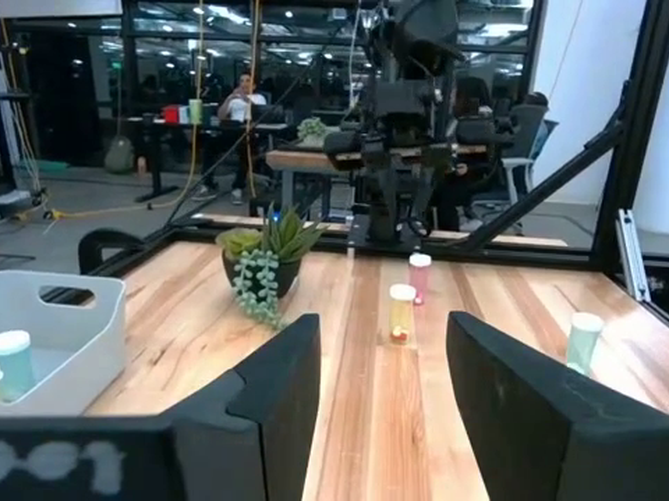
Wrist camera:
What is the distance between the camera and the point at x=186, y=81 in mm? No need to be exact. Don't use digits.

three thousand nine hundred eighty-three millimetres

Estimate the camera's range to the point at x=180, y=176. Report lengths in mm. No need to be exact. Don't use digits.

four thousand one hundred ninety millimetres

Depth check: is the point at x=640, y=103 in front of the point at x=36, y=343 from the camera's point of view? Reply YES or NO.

NO

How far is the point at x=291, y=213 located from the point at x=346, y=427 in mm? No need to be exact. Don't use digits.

two hundred eighty-one millimetres

